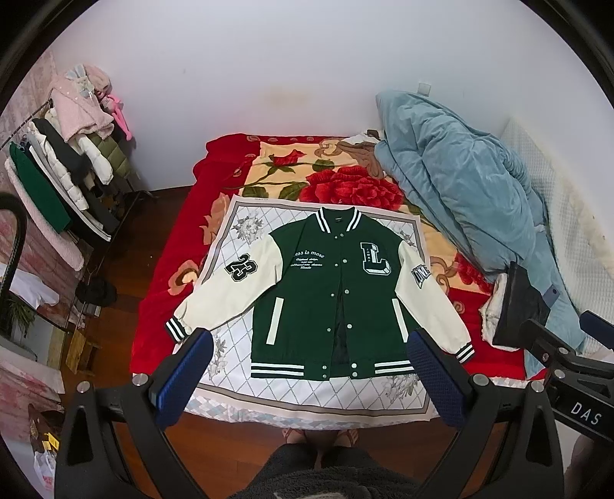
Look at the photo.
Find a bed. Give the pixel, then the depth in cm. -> (x=165, y=307), 68.2 centimetres
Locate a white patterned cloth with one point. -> (x=307, y=395)
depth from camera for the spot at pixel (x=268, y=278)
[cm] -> around 75.9 centimetres
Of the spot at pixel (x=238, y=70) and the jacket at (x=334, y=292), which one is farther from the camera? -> the spot at pixel (x=238, y=70)
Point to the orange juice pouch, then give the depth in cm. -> I can't answer that: there isn't an orange juice pouch in the photo.
